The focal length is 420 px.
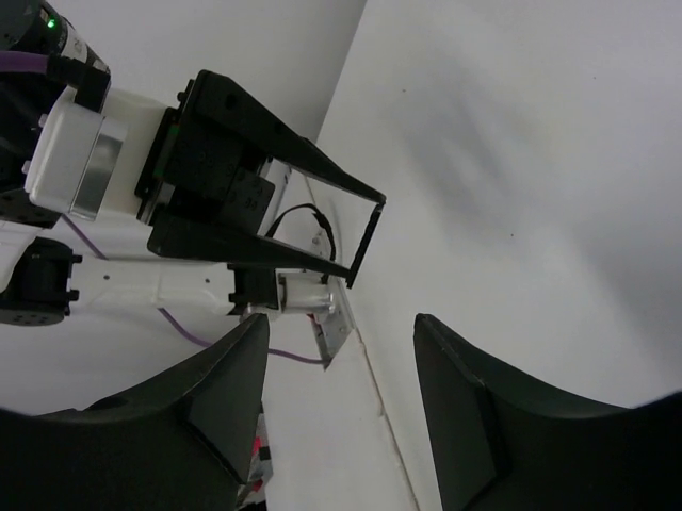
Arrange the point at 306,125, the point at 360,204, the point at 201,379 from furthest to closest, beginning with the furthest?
the point at 306,125 → the point at 360,204 → the point at 201,379

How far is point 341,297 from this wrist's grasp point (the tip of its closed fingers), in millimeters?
485

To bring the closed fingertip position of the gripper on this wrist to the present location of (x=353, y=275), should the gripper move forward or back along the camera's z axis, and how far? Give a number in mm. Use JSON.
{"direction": "forward", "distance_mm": 135}

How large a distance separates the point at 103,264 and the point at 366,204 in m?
0.344

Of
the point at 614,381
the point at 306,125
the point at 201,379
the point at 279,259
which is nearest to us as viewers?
the point at 201,379

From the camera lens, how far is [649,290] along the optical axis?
258 mm

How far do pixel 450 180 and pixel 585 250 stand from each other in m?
0.167

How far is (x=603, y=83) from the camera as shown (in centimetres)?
28.8

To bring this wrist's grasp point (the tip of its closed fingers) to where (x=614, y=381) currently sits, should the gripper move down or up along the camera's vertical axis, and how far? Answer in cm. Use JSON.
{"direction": "down", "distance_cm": 5.9}

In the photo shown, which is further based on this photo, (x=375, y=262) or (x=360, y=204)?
(x=360, y=204)

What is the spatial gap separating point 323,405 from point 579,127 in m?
0.546

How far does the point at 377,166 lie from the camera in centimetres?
56.5

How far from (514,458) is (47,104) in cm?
27.1

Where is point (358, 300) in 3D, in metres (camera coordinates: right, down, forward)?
(0.014, 0.057, 0.599)

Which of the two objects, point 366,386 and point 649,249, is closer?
point 649,249

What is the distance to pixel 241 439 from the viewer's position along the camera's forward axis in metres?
0.107

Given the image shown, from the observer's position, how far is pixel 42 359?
1.022m

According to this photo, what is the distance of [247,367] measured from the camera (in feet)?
0.370

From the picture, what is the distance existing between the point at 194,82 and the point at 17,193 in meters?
0.160

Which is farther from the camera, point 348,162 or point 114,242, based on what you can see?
point 114,242

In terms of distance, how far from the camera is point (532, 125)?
0.341 m

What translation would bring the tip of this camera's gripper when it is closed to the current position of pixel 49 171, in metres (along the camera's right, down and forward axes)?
(-0.112, -0.056, 0.011)

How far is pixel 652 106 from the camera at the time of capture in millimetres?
259

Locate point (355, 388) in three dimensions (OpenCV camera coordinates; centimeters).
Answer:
(0.9, 17.8, 58.4)

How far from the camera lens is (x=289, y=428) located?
82.7 centimetres

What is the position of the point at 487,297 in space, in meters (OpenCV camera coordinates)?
(0.125, 0.033, 0.379)

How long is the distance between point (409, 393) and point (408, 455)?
0.071 metres
